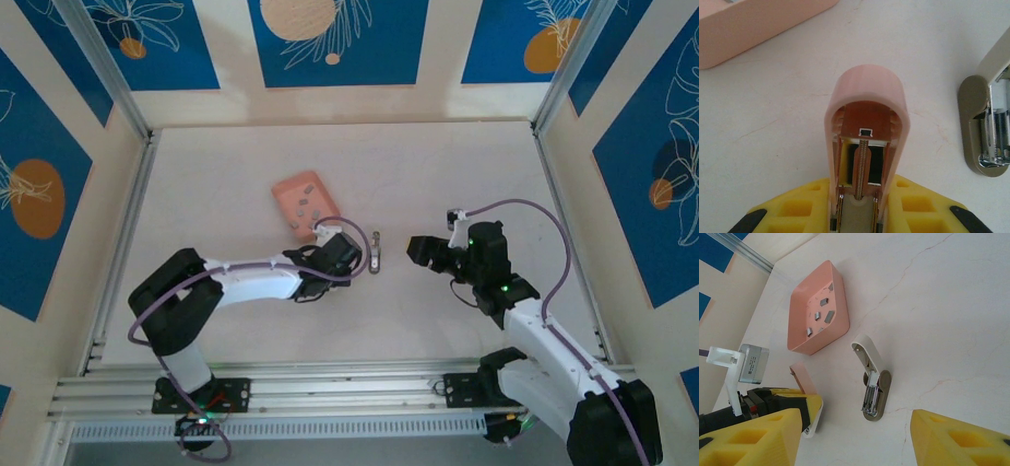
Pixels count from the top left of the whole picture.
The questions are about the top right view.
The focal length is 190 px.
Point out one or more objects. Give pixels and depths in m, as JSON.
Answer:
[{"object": "pink stapler", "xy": [866, 126], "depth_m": 0.067}]

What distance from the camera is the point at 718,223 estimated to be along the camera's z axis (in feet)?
0.351

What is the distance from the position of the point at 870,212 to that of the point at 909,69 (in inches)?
3.81

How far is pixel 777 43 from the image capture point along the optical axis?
0.414 feet

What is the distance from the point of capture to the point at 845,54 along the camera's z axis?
5.16 inches

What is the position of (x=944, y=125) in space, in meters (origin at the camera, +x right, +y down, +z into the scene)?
(0.062, 0.007, 0.132)

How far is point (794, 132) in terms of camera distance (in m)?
0.119

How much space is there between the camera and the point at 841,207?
83 millimetres

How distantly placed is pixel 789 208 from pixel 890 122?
0.162 ft

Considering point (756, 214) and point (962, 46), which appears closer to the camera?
point (756, 214)

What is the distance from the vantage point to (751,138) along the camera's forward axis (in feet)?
0.379

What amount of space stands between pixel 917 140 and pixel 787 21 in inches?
4.43

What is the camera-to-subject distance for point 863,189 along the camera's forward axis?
0.267 feet

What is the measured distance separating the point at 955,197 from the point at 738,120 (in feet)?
0.482

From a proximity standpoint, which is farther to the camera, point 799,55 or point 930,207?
point 799,55

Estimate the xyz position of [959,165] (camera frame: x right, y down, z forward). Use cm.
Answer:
(7.1, 3.3, 12.9)

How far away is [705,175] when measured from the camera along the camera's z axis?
0.110 m
